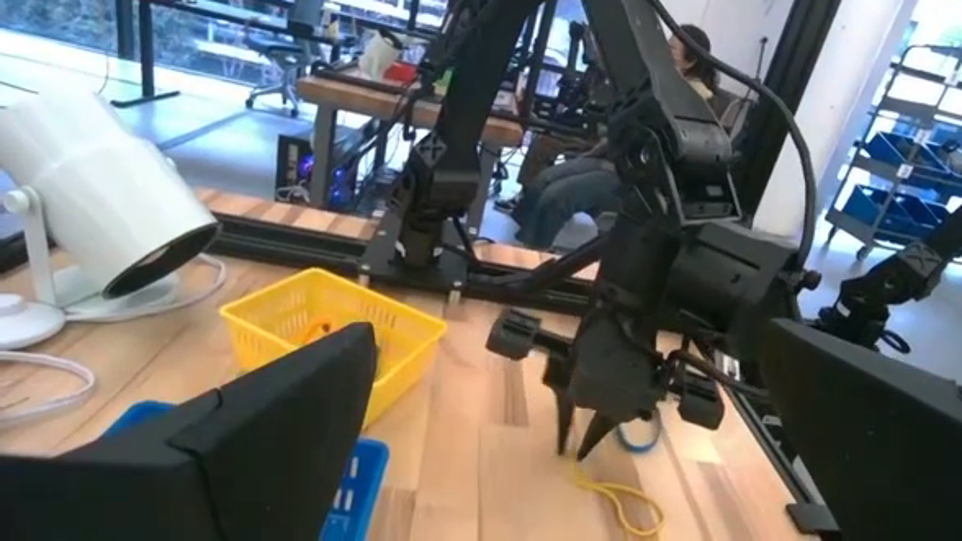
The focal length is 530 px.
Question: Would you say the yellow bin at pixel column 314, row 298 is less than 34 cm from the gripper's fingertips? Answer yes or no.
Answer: no

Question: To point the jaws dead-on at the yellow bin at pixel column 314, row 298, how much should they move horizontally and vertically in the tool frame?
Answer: 21.4 cm to the left / 15.8 cm down

